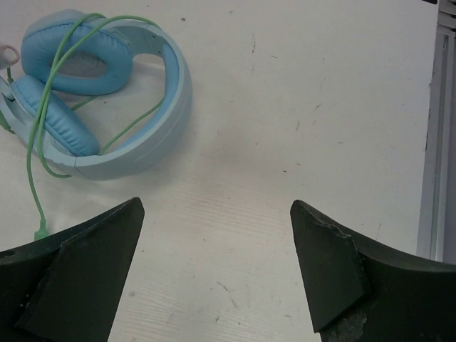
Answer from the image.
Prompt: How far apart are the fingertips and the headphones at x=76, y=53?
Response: 26.1 cm.

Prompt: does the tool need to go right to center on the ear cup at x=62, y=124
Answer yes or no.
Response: No.

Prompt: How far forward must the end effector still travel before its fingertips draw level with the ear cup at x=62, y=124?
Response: 12.8 cm.

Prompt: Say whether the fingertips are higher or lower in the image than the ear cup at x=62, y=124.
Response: Lower.

